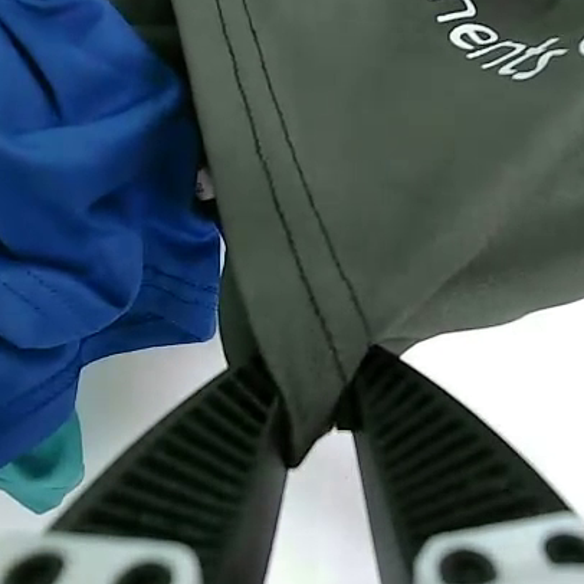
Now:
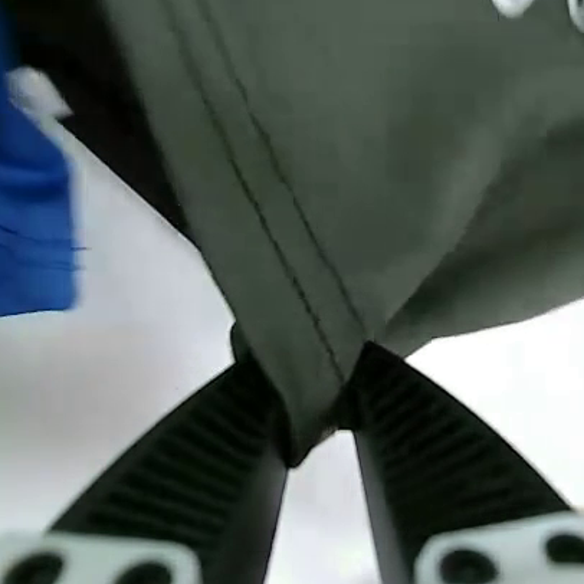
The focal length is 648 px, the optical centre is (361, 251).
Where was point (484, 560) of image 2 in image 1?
on the gripper
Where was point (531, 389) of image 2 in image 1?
[561, 438]
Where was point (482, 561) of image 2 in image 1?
on the gripper
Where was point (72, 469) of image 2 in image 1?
hidden
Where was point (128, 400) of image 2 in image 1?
hidden
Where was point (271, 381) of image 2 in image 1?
on the gripper
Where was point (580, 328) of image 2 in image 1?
out of view
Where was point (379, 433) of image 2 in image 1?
on the gripper
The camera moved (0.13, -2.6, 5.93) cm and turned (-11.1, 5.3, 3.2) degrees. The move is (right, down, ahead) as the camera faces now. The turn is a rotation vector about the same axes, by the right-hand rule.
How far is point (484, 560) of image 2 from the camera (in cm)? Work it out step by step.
Same point in image 1: it moves with the camera, so can't triangulate
Depth by eye ≈ 7.4 cm
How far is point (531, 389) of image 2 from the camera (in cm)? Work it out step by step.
Same point in image 1: (561, 438)
Lens distortion: small
Corrected for the turn = (561, 438) rotated by (11.1, -5.3, -3.2) degrees = (497, 296)
Shift in y = 296 - 389 = -93 px
Pixels from centre = 296 - 251 = 45 px
Depth = (focal length · move down - pixels from centre · move ahead) / shift = (648 · (-2.6) - 45 · 5.93) / (-93) = (-1684.8 - 266.85) / (-93) = -1951.65 / (-93) = 21.0 cm
